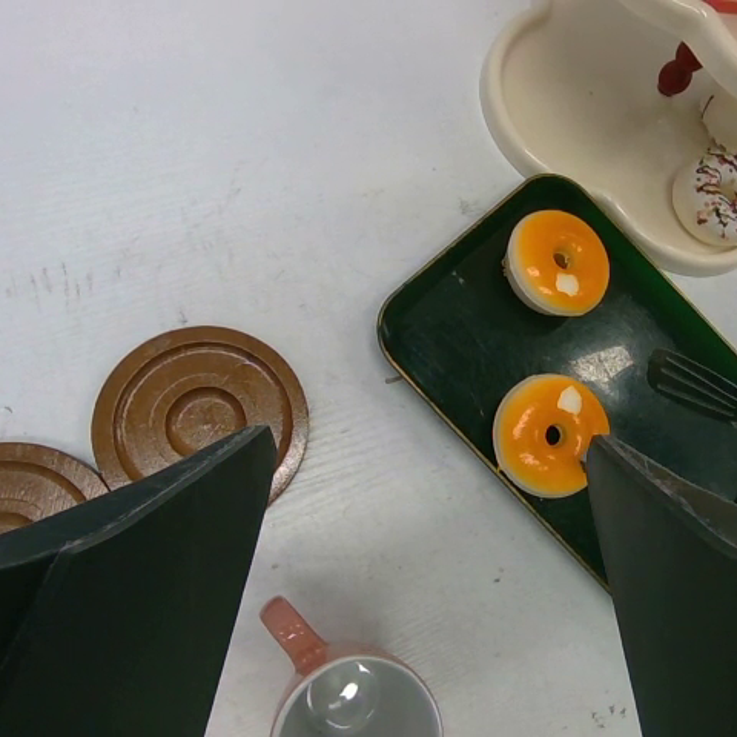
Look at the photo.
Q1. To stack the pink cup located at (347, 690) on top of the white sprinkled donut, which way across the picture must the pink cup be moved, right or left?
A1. right

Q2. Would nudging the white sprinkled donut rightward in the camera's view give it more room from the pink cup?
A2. yes

